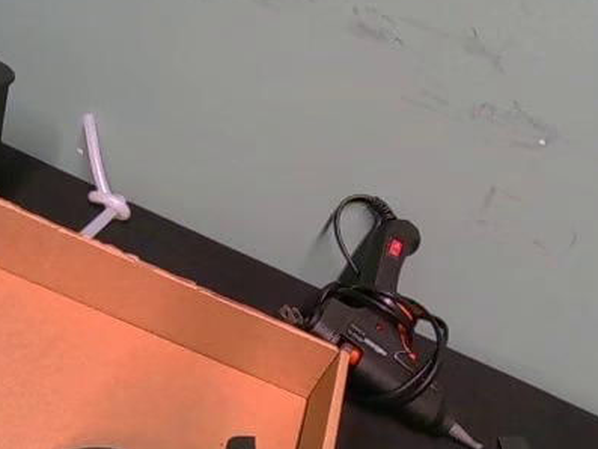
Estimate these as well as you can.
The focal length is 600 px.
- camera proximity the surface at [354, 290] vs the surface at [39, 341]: The surface at [39, 341]
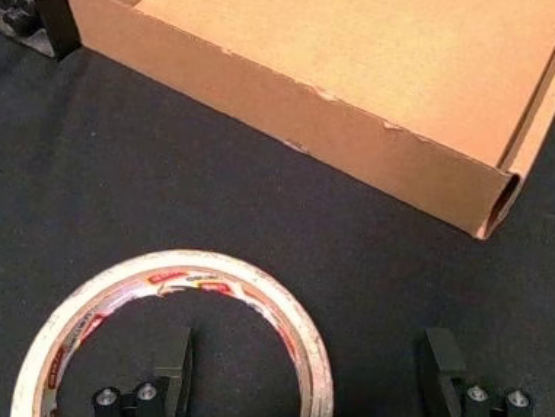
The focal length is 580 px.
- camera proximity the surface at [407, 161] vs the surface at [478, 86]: The surface at [407, 161]
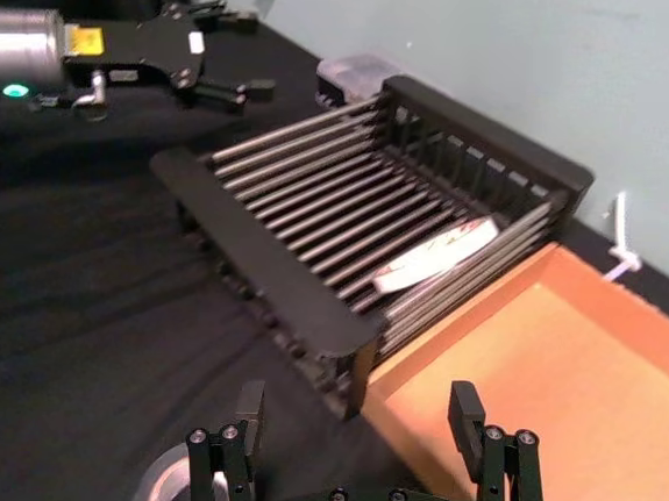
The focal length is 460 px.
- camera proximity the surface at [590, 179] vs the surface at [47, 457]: The surface at [47, 457]
